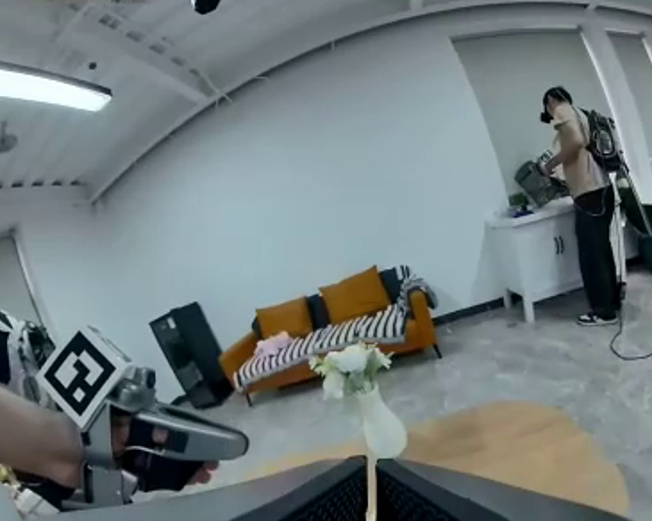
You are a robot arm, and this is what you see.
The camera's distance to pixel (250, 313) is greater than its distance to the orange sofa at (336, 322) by 0.44 metres.
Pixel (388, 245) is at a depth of 2.27 metres.
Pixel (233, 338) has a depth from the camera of 2.70 metres.
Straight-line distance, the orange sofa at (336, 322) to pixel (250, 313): 0.94 metres.
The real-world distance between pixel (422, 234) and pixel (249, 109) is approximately 1.90 metres.
